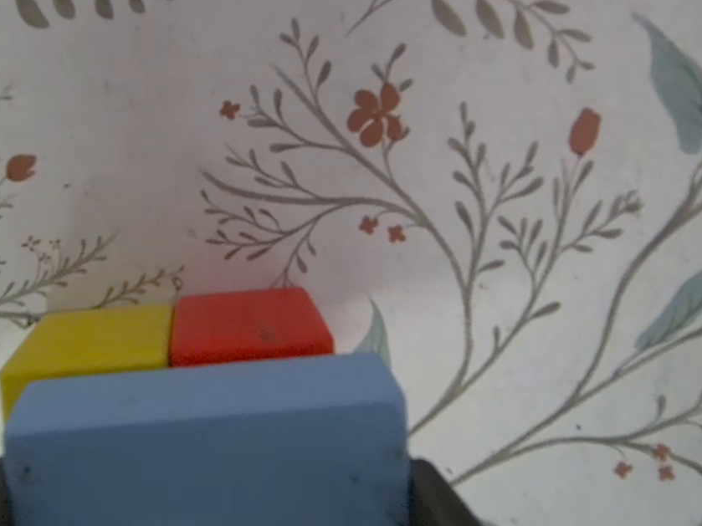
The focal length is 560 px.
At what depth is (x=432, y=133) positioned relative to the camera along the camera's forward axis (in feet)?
0.433

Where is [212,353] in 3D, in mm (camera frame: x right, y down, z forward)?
(-25, 15, 100)

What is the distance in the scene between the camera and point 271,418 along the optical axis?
0.086m

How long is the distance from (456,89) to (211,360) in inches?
3.07

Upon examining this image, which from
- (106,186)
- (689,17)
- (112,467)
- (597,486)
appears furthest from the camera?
(597,486)

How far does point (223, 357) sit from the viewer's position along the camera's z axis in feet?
0.328

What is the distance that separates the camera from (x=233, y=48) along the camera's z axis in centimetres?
11.6

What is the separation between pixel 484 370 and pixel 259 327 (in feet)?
0.203

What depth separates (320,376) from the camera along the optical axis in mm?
94

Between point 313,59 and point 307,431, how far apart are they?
2.86 inches

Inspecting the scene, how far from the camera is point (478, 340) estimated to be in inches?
5.75

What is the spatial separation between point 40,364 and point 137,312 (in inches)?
0.99

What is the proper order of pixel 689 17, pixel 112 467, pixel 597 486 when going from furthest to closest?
pixel 597 486
pixel 689 17
pixel 112 467

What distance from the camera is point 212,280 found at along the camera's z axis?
0.126m

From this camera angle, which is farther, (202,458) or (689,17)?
(689,17)

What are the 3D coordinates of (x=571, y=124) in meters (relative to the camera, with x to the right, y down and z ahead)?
(0.048, -0.030, 0.140)

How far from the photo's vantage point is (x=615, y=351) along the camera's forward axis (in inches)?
6.12

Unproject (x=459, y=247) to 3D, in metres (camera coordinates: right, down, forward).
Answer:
(0.023, -0.004, 0.140)

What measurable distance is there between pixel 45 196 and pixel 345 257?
69mm

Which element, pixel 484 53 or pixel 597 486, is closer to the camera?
pixel 484 53

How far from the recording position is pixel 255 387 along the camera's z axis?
9.1cm

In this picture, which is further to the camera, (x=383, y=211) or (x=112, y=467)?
(x=383, y=211)

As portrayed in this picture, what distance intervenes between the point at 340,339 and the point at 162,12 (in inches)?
3.17
